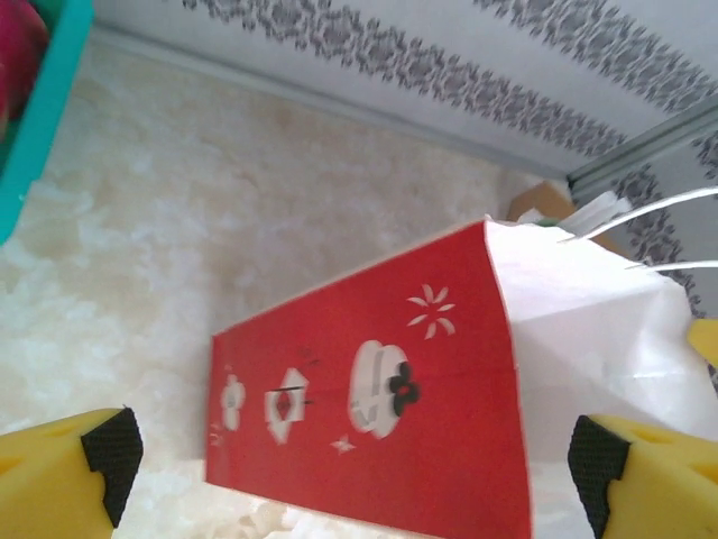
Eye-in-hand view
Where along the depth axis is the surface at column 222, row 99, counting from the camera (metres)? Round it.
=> 0.46
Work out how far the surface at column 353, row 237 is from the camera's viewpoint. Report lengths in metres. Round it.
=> 0.49
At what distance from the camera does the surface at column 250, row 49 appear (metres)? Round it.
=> 0.49
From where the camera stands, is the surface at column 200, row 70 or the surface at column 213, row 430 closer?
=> surface at column 213, row 430
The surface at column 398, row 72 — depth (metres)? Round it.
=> 0.54
